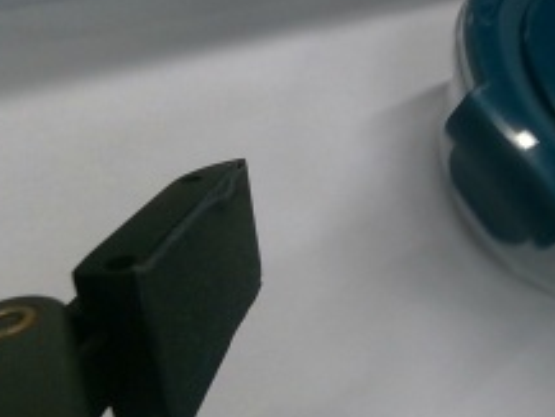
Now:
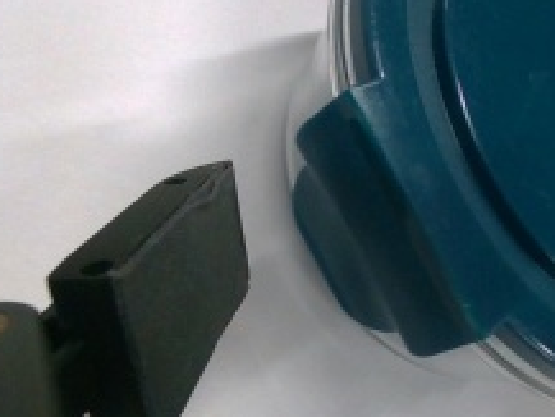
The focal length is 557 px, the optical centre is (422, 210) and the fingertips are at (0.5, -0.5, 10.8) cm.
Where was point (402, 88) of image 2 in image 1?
[505, 87]
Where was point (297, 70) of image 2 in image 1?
[439, 108]
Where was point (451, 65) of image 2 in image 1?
[537, 70]
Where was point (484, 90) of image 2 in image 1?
out of view
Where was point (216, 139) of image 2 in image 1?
[391, 160]
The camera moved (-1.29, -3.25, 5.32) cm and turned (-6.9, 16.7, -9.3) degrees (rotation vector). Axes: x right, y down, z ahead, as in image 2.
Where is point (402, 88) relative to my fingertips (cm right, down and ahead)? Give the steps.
Same point in image 1: (505, 87)
Lens distortion: small
Without the rotation = (505, 87) rotated by (6.9, -16.7, 9.3) degrees = (367, 17)
Disparity in y = 17 − 88 = -71 px
Pixels from centre = 17 − 210 = -193 px
Depth = (focal length × move down − pixels from centre × move ahead) ÷ disparity = (557 × (-3.25) − (-193) × 5.32) ÷ (-71) = (-1810.25 − (-1026.76)) ÷ (-71) = -783.49 ÷ (-71) = 11.0 cm
Right of the camera = (x − centre x) × depth ÷ focal length = (402 − 422) × 11.0 ÷ 557 = -0.4 cm
Down from the camera = (y − centre y) × depth ÷ focal length = (88 − 210) × 11.0 ÷ 557 = -2.4 cm
Offset = (right, down, depth) − fingertips = (-0.4, -2.4, 11.0) − (0.5, -0.5, 10.8) = (-0.9, -1.9, 0.2) cm
Between the fingers? maybe
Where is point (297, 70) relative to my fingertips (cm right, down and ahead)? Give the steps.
Same point in image 1: (439, 108)
Lens distortion: small
Without the rotation = (439, 108) rotated by (6.9, -16.7, 9.3) degrees = (295, 23)
Disparity in y = 23 − 70 = -47 px
Pixels from centre = 23 − 210 = -187 px
Depth = (focal length × move down − pixels from centre × move ahead) ÷ disparity = (557 × (-3.25) − (-187) × 5.32) ÷ (-47) = (-1810.25 − (-994.84)) ÷ (-47) = -815.41 ÷ (-47) = 17.3 cm
Right of the camera = (x − centre x) × depth ÷ focal length = (297 − 422) × 17.3 ÷ 557 = -3.9 cm
Down from the camera = (y − centre y) × depth ÷ focal length = (70 − 210) × 17.3 ÷ 557 = -4.3 cm
Offset = (right, down, depth) − fingertips = (-3.9, -4.3, 17.3) − (0.5, -0.5, 10.8) = (-4.4, -3.8, 6.5) cm
Between the fingers? no
